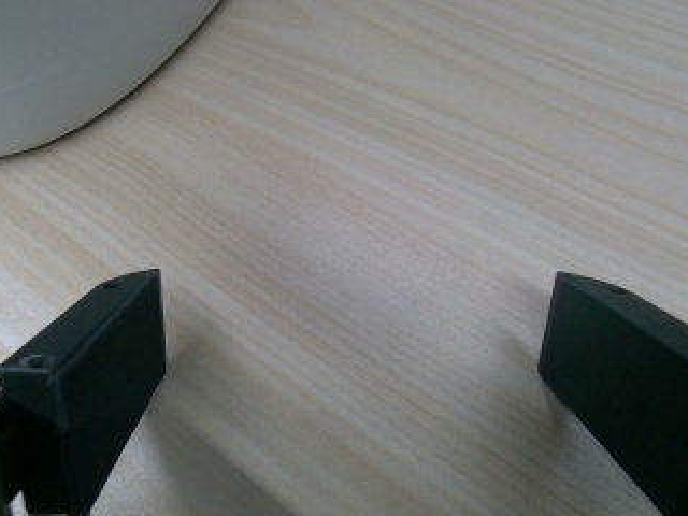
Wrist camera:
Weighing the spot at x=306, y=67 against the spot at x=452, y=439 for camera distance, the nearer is the spot at x=452, y=439.
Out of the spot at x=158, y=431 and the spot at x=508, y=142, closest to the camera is the spot at x=158, y=431.
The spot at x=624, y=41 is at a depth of 160mm.
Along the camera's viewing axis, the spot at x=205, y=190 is 120mm out.
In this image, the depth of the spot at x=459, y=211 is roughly 122mm.
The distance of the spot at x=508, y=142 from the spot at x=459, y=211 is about 29mm.
